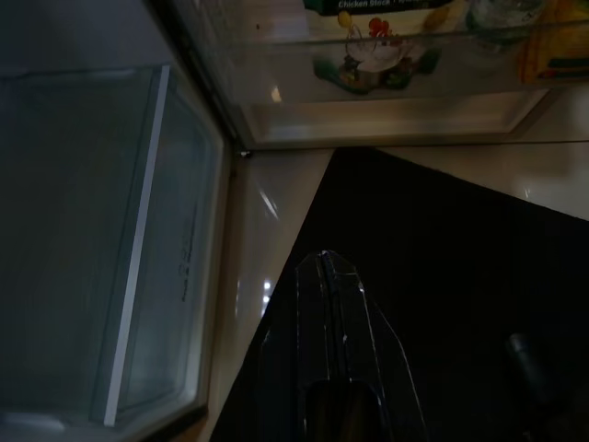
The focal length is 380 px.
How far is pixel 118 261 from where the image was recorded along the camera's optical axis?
0.422 metres

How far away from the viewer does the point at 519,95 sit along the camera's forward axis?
0.600m

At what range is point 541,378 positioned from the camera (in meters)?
0.574

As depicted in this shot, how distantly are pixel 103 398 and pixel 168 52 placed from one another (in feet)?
1.330

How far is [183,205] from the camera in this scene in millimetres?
574

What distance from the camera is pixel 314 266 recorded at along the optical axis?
0.280 ft

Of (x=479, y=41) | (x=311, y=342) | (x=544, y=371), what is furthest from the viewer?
(x=544, y=371)

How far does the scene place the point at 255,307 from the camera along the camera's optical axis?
665 millimetres

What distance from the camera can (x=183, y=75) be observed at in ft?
1.636

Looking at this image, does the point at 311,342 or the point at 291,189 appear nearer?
the point at 311,342

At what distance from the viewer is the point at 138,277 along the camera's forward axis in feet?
1.426

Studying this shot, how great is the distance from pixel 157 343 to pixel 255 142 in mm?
384

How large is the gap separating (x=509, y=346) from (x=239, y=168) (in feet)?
1.884

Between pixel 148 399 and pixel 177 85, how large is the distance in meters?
0.416

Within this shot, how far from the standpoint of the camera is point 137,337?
43.9cm

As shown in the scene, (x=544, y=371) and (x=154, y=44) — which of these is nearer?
(x=154, y=44)

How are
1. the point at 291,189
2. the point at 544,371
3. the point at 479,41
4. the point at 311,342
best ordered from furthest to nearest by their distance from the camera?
1. the point at 291,189
2. the point at 544,371
3. the point at 479,41
4. the point at 311,342

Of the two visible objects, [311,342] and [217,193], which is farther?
[217,193]

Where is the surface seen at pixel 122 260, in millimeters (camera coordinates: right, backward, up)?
(-202, -421, -46)

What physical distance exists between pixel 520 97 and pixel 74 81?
26.49 inches

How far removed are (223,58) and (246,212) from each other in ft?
1.129

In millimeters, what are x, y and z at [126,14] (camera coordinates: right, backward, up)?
(-192, -408, 228)

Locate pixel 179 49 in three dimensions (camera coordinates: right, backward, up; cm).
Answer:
(-15.4, -47.0, 21.8)
